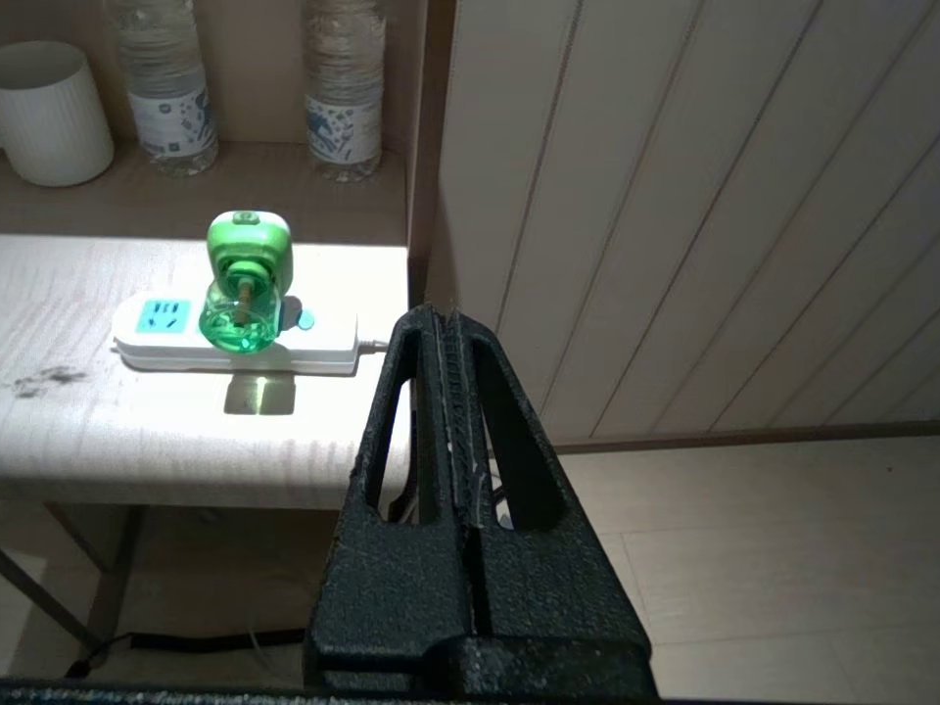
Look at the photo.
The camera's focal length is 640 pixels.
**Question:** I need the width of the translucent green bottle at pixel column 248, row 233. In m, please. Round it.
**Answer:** 0.04

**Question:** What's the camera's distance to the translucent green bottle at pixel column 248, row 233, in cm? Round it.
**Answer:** 37

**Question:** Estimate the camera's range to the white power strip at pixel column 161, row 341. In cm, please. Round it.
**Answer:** 42

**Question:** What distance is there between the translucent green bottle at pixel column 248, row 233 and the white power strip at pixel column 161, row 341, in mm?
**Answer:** 103

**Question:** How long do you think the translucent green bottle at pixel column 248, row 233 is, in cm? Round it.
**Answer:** 8

